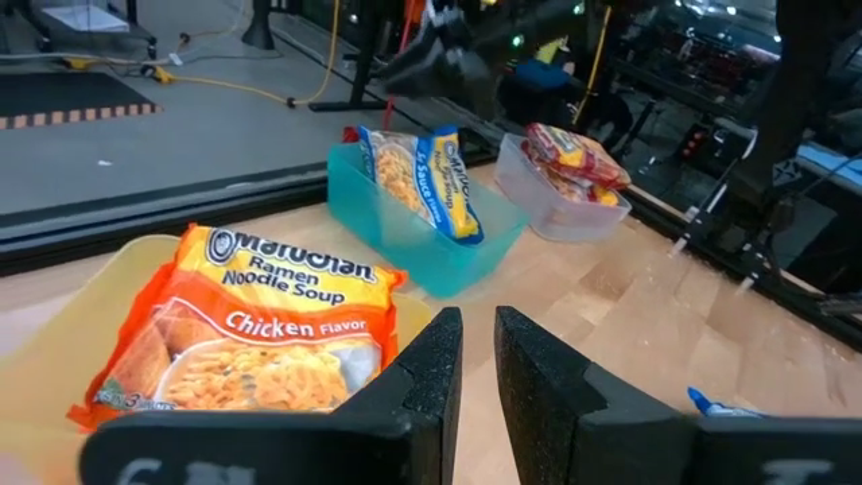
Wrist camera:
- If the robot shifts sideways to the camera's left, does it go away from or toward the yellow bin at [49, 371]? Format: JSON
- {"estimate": "toward"}
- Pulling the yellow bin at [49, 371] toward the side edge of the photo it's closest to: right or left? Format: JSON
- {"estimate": "left"}
